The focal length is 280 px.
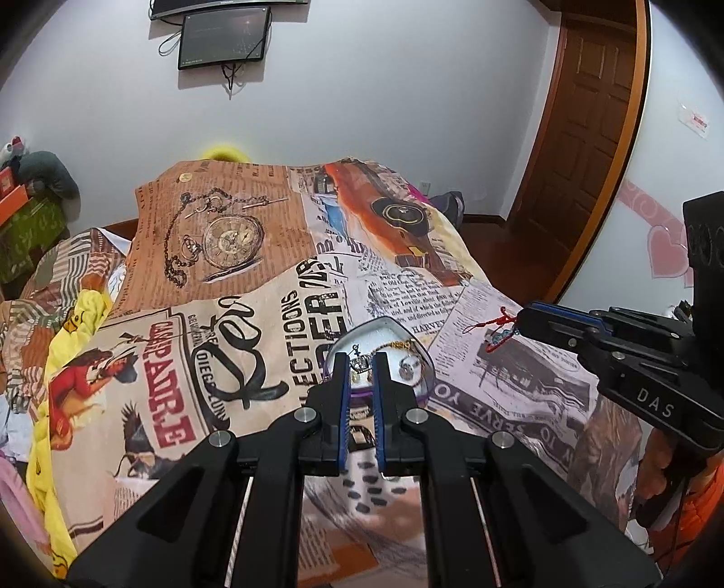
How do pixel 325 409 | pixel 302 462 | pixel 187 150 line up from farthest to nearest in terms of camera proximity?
pixel 187 150
pixel 325 409
pixel 302 462

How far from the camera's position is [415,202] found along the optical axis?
72.5cm

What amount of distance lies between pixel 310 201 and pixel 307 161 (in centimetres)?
89.0

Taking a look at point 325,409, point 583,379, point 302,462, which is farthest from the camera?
point 583,379

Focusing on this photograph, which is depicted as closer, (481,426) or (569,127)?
(481,426)

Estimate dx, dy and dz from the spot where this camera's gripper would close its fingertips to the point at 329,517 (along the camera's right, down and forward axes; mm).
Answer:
(-23, 124, 16)

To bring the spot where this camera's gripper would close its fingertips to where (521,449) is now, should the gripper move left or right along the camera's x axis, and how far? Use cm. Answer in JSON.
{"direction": "right", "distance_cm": 4.5}

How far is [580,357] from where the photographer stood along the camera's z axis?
0.355ft

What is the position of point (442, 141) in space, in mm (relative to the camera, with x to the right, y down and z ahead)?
(494, -928, 1500)

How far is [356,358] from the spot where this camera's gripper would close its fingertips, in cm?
12.9

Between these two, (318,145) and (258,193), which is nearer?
(258,193)

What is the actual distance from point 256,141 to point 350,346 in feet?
4.245

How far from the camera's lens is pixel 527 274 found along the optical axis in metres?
1.673

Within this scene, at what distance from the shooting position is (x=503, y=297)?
391 millimetres

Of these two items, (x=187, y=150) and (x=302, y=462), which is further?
(x=187, y=150)

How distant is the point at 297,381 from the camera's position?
24.6 centimetres

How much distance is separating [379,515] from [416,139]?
1.692 meters

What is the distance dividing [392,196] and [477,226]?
159.0 centimetres

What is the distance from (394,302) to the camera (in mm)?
346

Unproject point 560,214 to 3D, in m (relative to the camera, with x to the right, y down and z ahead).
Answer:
(1.388, -0.542, 1.539)

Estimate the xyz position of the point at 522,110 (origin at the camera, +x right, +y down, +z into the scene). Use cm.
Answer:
(116.2, -131.8, 145.4)

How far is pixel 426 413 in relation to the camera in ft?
0.263

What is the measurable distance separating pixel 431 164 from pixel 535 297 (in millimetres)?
1062

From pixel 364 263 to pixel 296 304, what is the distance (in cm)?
18.9

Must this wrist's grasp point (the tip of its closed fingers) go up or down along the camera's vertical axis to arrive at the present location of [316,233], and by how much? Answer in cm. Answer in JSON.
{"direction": "up", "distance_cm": 14.2}

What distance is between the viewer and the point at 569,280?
1031 mm

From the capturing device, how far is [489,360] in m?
0.290
